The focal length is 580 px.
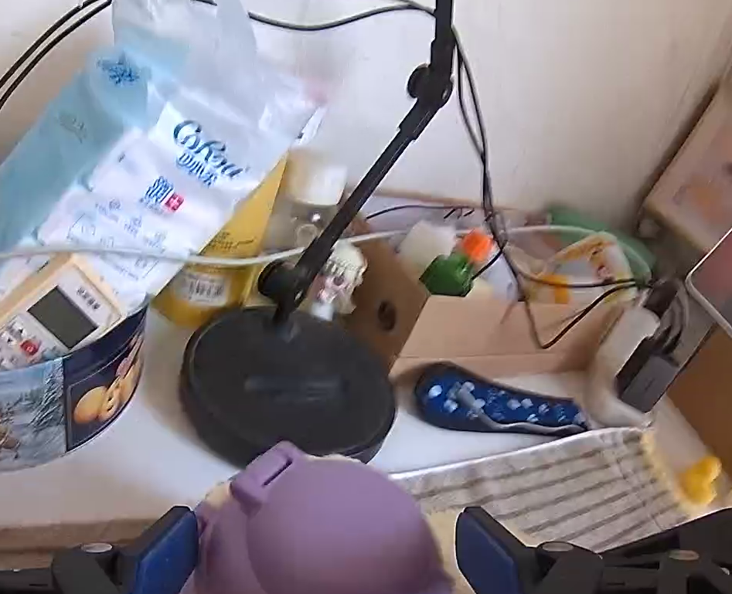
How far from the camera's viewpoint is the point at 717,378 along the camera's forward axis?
60.3 cm

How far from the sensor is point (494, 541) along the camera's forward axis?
0.381ft

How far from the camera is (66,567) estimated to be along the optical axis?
8.4 cm

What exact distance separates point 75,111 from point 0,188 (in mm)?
76

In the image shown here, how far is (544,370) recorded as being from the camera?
586 millimetres

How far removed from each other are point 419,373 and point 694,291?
396 mm

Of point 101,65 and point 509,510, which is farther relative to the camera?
point 509,510

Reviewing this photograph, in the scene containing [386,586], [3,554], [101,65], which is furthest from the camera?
[101,65]

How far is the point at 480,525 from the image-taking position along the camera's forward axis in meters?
0.127

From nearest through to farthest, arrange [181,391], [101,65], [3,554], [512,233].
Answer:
[3,554]
[101,65]
[181,391]
[512,233]

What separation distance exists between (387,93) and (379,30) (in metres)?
0.067

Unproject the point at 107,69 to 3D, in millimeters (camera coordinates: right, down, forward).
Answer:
(-148, -139, 300)

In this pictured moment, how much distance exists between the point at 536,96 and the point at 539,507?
432mm

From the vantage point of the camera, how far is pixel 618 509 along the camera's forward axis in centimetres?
45.7

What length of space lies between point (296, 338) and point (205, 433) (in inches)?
4.61

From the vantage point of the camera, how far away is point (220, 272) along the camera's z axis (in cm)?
44.3

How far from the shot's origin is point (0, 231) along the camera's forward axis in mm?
282

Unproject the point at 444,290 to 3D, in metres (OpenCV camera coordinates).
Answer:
(0.064, -0.006, 0.475)

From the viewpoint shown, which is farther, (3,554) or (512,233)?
(512,233)

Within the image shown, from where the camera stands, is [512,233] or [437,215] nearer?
[437,215]

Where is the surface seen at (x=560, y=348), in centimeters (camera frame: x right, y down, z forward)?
(20.1, 4.9, 57.5)

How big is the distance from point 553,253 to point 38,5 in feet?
1.973

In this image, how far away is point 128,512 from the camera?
30.9cm
